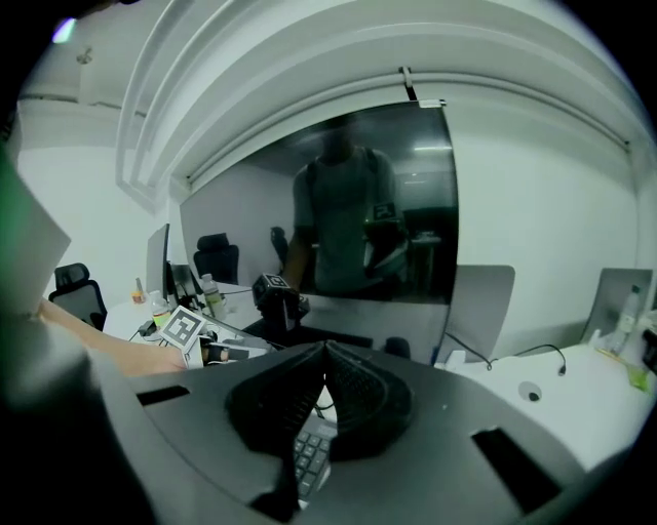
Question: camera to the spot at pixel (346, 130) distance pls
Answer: About 15.5cm.

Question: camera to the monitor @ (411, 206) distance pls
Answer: About 16.8cm.

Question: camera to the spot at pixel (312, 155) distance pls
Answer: About 18.1cm.

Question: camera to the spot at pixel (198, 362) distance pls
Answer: About 16.4cm.

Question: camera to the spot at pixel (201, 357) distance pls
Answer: About 17.0cm.

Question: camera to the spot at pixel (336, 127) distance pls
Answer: About 15.5cm.

